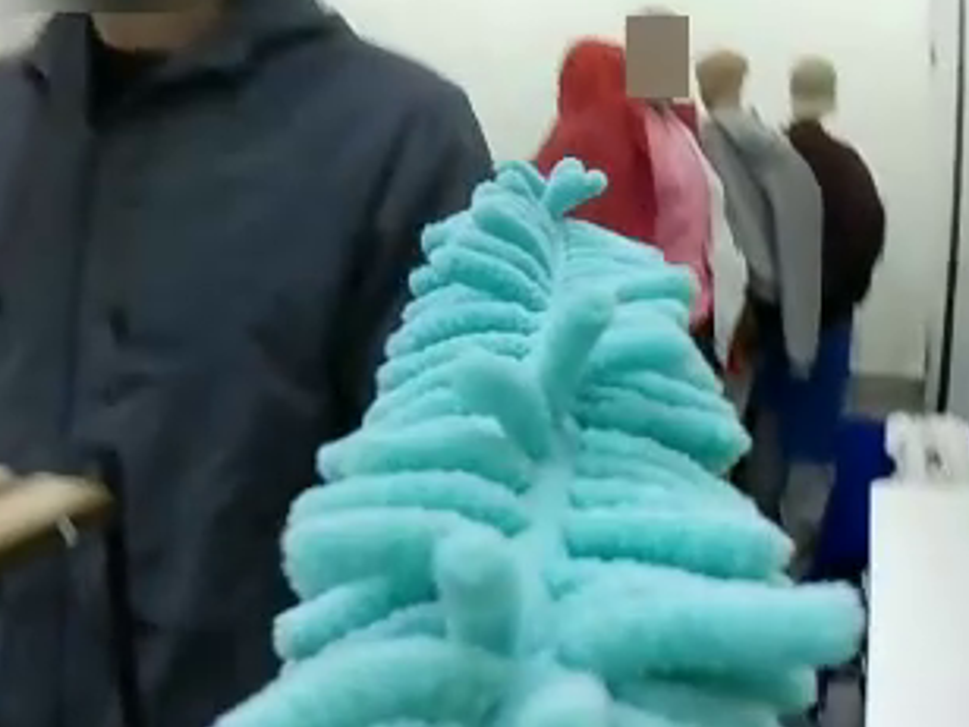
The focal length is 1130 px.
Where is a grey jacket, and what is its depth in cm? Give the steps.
Pixel: (772, 187)
Endpoints: (741, 109), (817, 339)
Size in the image = √((817 − 741)² + (339 − 109)²) = 242 px
Actual size ≈ 72.9 cm
Distance from the camera = focal length × actual size / size in the image = 1130 × 72.9 / 242 = 340.4 cm
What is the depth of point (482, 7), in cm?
639.3
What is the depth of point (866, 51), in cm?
578.9
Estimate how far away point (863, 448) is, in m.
2.544
